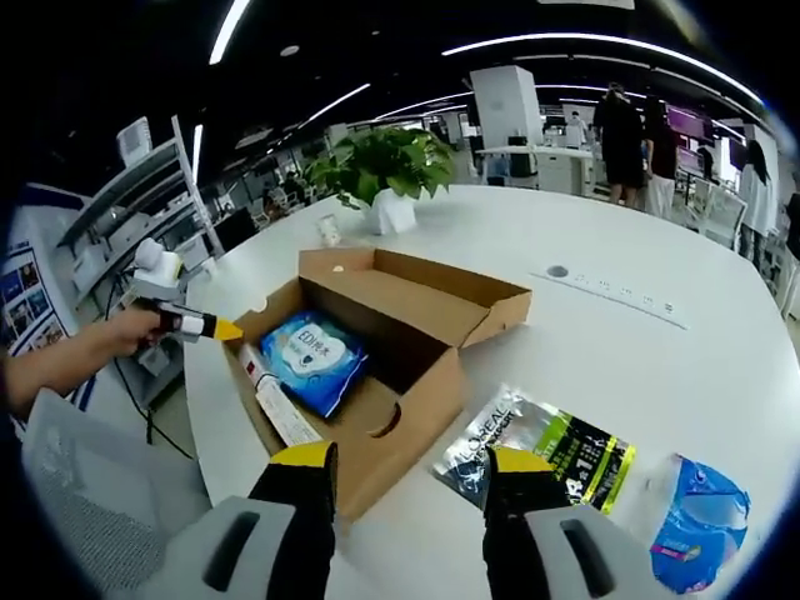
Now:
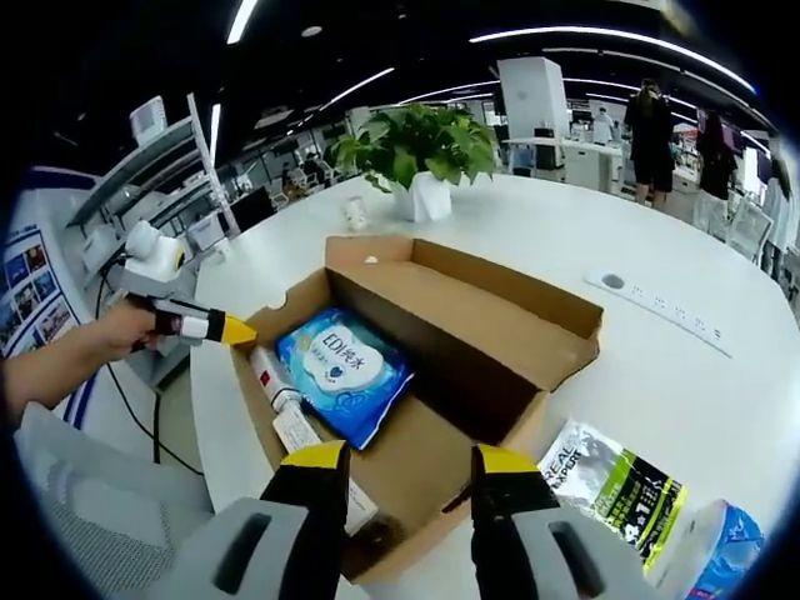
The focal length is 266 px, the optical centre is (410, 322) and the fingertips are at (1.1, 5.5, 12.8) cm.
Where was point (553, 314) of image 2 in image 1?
[480, 298]
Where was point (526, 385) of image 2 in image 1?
[440, 345]
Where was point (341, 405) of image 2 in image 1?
[311, 384]
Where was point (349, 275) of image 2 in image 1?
[318, 281]
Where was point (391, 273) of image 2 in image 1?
[354, 278]
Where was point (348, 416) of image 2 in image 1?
[316, 392]
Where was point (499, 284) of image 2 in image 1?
[442, 280]
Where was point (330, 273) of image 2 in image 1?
[303, 280]
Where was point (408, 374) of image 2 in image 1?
[363, 356]
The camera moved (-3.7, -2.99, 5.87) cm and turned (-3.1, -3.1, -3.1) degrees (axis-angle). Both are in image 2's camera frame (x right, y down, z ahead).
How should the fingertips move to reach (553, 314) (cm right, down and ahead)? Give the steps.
Same point in image 1: (480, 298)
Lens distortion: too large to triangulate
Depth by eye ~ 26.8 cm
Right of the camera ~ 16.1 cm
Down from the camera ~ -0.9 cm
Offset = (right, down, depth) - fingertips = (16.1, -0.9, 26.8) - (1.1, 5.5, 12.8) = (15.0, -6.4, 14.0) cm
Between the fingers? no
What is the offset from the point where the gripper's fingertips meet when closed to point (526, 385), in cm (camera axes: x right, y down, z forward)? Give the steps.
Same point in image 1: (440, 345)
Lens distortion: too large to triangulate
Depth by eye ~ 14.9 cm
Right of the camera ~ 7.2 cm
Down from the camera ~ 3.9 cm
Offset = (right, down, depth) - fingertips = (7.2, 3.9, 14.9) - (1.1, 5.5, 12.8) = (6.1, -1.6, 2.1) cm
Between the fingers? no
